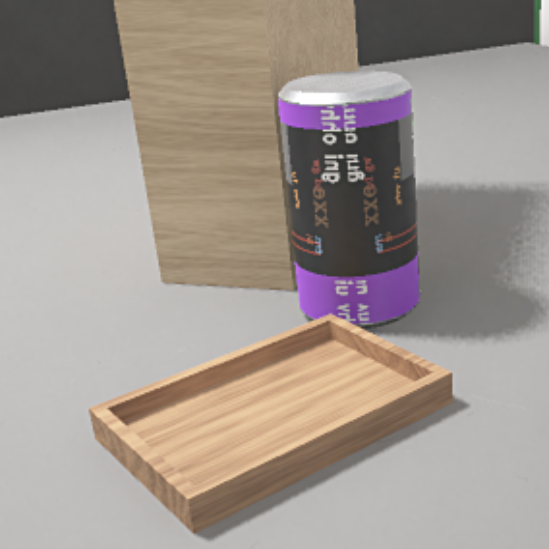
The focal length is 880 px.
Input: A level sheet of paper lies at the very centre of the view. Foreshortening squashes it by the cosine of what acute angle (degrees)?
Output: 68 deg
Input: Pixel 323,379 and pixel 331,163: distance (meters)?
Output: 0.103 m
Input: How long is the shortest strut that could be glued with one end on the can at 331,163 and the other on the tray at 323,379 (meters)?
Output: 0.009 m
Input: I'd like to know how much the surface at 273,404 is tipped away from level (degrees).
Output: 0 deg
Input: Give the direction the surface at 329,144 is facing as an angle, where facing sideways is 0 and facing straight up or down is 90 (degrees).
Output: 0 deg
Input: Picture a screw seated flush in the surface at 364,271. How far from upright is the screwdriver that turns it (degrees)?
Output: 90 deg
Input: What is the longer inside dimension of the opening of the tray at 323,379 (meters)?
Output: 0.117 m
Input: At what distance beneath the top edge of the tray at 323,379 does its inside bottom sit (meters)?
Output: 0.009 m
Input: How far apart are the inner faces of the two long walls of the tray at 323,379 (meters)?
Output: 0.075 m
